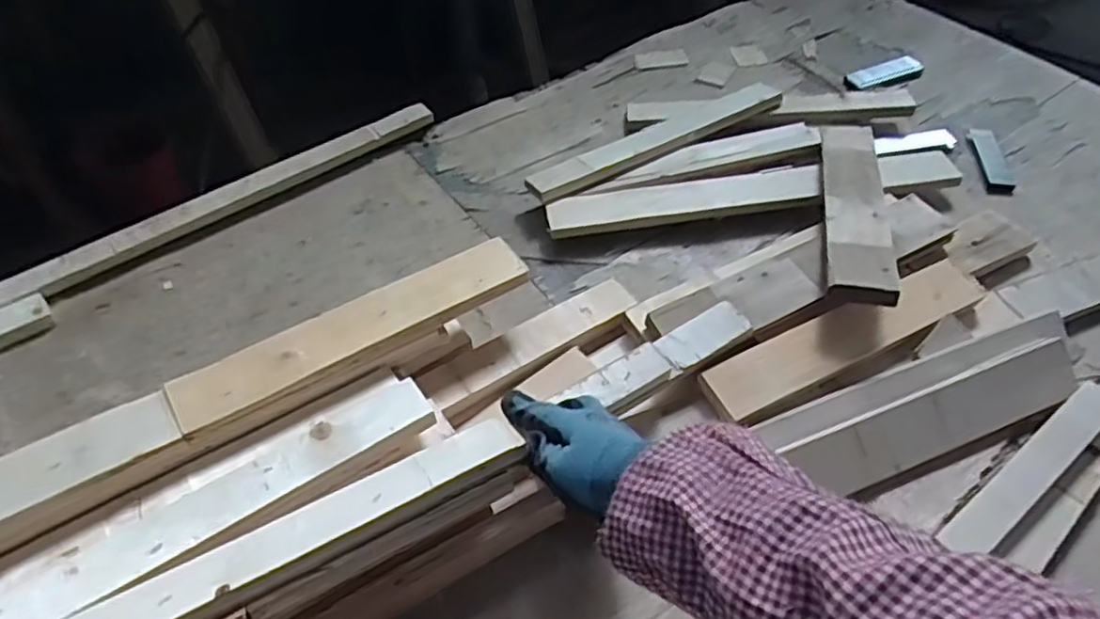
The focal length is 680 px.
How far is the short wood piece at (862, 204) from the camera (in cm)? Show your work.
Edge pixels: (860, 126), (859, 302)
Real size ≈ 17.4 cm
Apparent size = √((860 − 859)² + (302 − 126)²) = 176 px
Distance from the camera = focal length × real size / apparent size = 680 × 17.4 / 176 = 67.2 cm
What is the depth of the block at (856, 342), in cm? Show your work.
Edge pixels: (712, 406), (978, 282)
Real size ≈ 25.2 cm
Apparent size = √((978 − 712)² + (406 − 282)²) = 293 px
Distance from the camera = focal length × real size / apparent size = 680 × 25.2 / 293 = 58.5 cm
